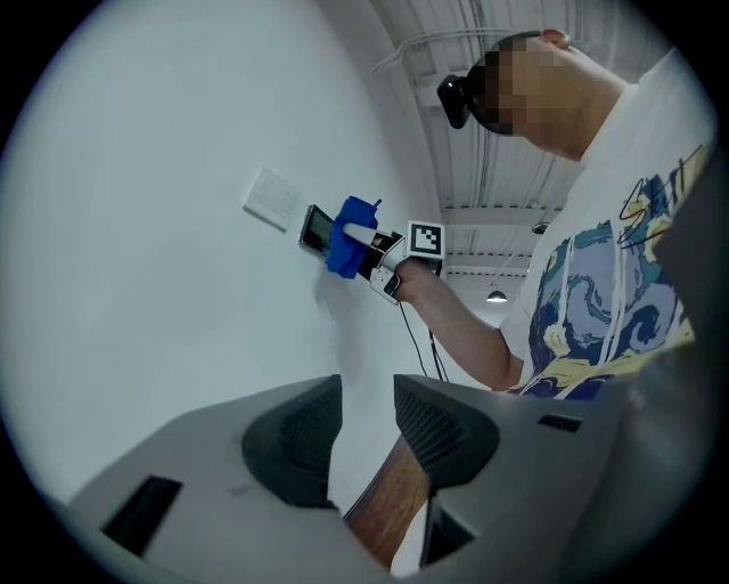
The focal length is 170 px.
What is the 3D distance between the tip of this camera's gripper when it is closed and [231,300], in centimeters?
23.4

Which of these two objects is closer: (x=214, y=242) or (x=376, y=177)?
(x=214, y=242)

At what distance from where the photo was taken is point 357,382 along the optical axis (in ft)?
1.749

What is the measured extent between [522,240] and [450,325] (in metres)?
3.556

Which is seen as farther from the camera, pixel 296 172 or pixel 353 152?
pixel 353 152

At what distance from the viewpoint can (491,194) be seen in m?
1.791

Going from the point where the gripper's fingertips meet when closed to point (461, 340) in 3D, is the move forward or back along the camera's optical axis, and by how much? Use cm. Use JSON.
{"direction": "forward", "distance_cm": 15.8}

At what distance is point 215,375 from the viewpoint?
0.614 feet

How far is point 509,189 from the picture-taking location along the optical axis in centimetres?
160.8

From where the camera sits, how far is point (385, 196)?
69.8cm

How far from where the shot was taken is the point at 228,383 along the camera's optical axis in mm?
202

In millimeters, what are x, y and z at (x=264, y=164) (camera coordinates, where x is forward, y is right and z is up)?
(237, -177, 222)

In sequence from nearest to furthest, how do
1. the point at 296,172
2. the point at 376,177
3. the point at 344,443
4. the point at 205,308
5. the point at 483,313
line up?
the point at 205,308, the point at 296,172, the point at 344,443, the point at 376,177, the point at 483,313

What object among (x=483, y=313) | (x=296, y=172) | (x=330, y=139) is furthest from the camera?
(x=483, y=313)

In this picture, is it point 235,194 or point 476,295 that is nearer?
point 235,194

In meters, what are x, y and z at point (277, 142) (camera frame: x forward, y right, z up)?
(0.246, -0.169, 0.285)

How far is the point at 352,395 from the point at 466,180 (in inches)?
95.93

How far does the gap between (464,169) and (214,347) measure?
2414 millimetres

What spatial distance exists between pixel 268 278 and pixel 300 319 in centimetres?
10.8

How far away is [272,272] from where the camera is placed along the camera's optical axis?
10.95 inches

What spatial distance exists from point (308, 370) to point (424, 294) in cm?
29.1

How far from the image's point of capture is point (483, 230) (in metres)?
2.517

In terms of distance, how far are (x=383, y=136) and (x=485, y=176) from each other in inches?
66.94

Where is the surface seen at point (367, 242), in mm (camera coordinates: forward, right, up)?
(305, 3, 88)

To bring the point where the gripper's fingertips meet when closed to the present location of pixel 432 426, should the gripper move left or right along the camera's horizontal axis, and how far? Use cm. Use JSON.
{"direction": "right", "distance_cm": 2.2}

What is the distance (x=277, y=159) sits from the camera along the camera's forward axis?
25.5cm

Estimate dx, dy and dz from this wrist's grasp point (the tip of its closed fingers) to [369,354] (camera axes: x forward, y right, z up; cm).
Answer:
(49.8, 0.7, -17.9)
